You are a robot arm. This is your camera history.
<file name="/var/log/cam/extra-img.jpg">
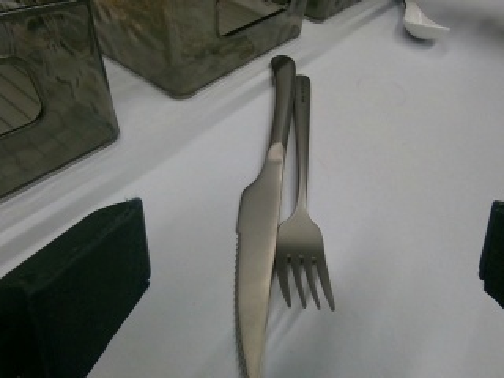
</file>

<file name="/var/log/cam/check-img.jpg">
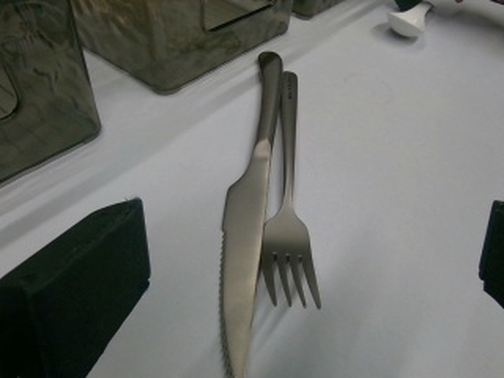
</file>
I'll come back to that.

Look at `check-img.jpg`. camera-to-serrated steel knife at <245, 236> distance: 0.164 m
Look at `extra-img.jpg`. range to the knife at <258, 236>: 0.167 m
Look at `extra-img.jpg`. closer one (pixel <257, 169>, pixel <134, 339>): pixel <134, 339>
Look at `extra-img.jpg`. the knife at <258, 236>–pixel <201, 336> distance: 0.051 m
